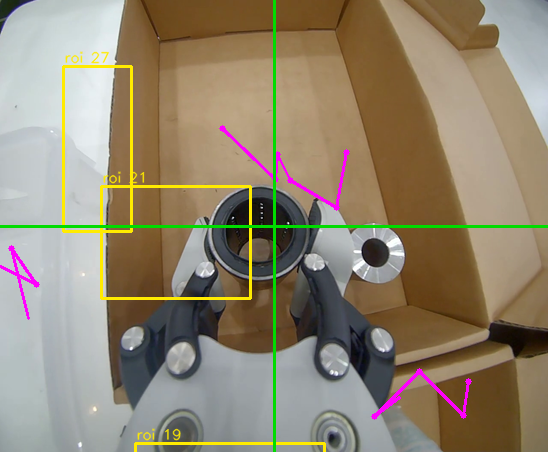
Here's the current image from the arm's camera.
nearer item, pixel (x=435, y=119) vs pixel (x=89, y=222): Pixel (x=435, y=119)
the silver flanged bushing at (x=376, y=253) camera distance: 5 inches
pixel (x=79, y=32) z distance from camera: 9 inches
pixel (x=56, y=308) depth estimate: 6 inches
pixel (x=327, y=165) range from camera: 8 inches
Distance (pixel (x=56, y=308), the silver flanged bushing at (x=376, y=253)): 10 inches
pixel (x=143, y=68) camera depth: 7 inches
